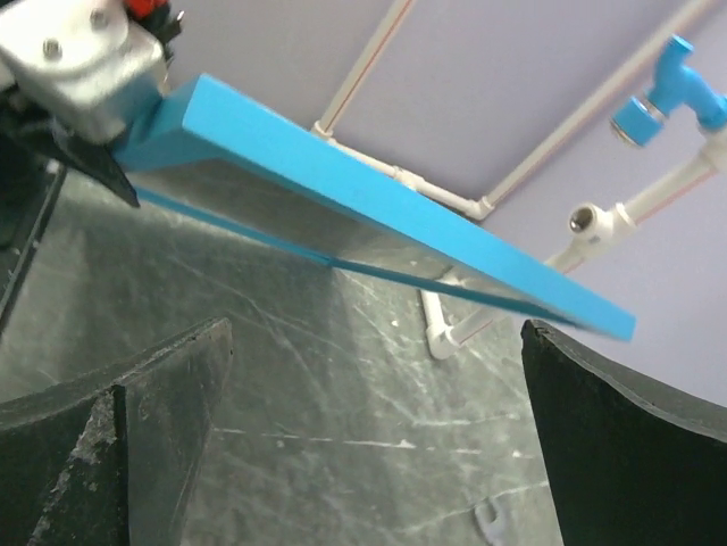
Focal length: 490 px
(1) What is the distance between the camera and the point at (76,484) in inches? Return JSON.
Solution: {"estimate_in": 3}
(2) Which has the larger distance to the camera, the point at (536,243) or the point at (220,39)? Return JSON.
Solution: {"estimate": "point at (536,243)"}
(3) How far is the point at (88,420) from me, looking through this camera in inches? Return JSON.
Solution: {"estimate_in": 3}
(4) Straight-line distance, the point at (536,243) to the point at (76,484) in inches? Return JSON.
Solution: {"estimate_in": 35}
